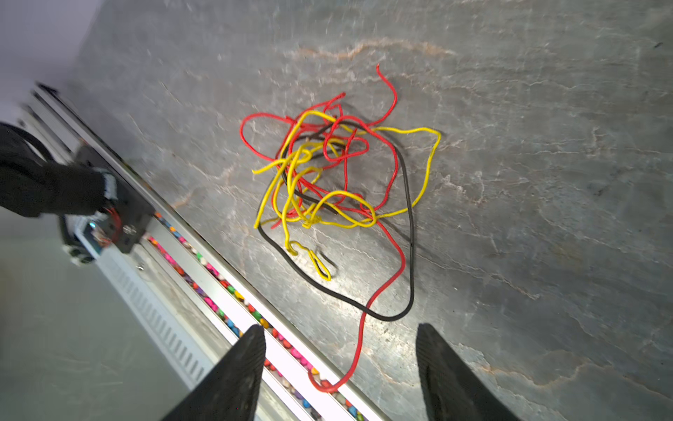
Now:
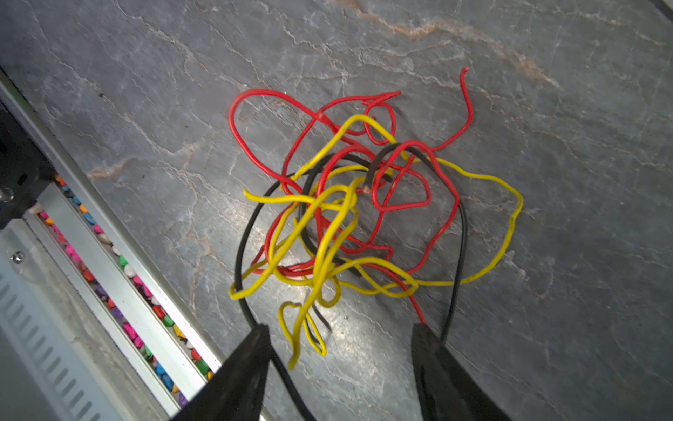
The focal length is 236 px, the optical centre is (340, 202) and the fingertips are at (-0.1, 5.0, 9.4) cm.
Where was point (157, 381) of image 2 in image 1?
[229, 331]
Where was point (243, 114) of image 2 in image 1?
[255, 140]
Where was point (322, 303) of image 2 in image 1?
[323, 248]
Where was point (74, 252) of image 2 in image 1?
[171, 257]
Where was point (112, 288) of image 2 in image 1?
[195, 275]
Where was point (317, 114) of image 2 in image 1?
[293, 122]
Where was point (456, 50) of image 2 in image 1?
[379, 55]
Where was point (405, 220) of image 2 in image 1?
[369, 176]
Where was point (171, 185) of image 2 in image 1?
[220, 197]
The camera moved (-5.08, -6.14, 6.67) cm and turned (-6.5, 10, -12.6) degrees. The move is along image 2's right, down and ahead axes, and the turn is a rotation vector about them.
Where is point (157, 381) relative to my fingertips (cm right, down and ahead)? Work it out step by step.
Match in image 1: (229, 331)
Lens distortion: small
Without the rotation = (229, 331) rotated by (6.5, -10, 12.6) degrees = (156, 278)
Shift in y = 278 − 381 = -103 px
Pixels from centre = 278 − 202 = 76 px
Depth = (focal length × move down − pixels from centre × move ahead) / shift = (236 × (-6.14) − 76 × 6.67) / (-103) = (-1449.04 − 506.92) / (-103) = -1955.96 / (-103) = 19.0 cm
Right of the camera ≈ -14.7 cm
Down from the camera ≈ 13.5 cm
From the fingertips = (right, down, depth) − fingertips = (-14.7, 13.5, 19.0) − (-0.1, 5.0, 9.4) = (-14.6, 8.5, 9.6) cm
Between the fingers? no
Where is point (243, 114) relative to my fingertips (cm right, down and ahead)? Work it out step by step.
Match in image 1: (255, 140)
Lens distortion: small
Without the rotation = (255, 140) rotated by (6.5, -10, 12.6) degrees = (221, 80)
Shift in y = 80 − 114 = -34 px
Pixels from centre = 80 − 202 = -122 px
Depth = (focal length × move down − pixels from centre × move ahead) / shift = (236 × (-6.14) − (-122) × 6.67) / (-34) = (-1449.04 − (-813.74)) / (-34) = -635.3 / (-34) = 18.7 cm
Right of the camera ≈ -7.6 cm
Down from the camera ≈ -6.5 cm
From the fingertips = (right, down, depth) − fingertips = (-7.6, -6.5, 18.7) − (-0.1, 5.0, 9.4) = (-7.5, -11.5, 9.3) cm
Between the fingers? no
